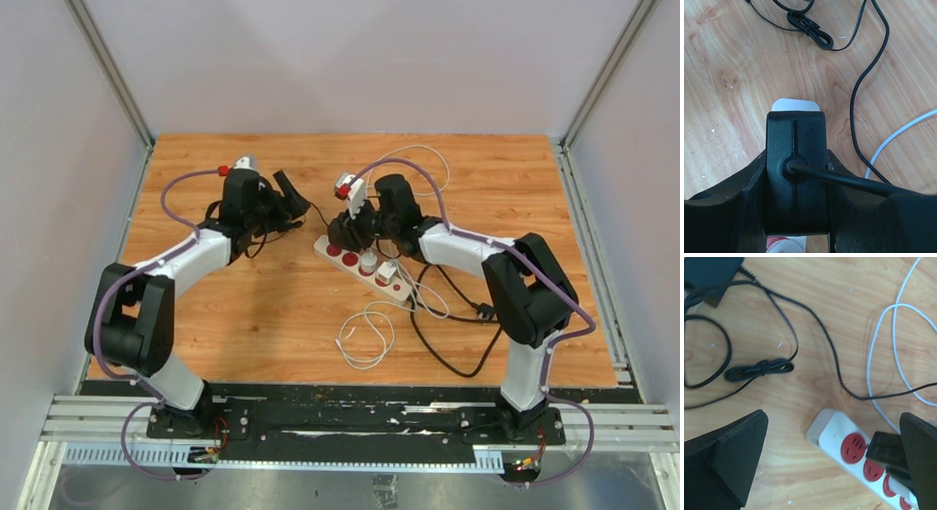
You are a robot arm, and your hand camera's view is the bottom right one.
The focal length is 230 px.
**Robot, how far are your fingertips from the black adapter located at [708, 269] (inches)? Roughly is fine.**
The fingertips are 6 inches from the black adapter located at [708, 269].

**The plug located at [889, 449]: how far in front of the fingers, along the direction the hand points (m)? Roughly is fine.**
That'd be 0.01 metres.

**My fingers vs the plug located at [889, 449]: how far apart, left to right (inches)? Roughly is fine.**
About 2 inches to the right.

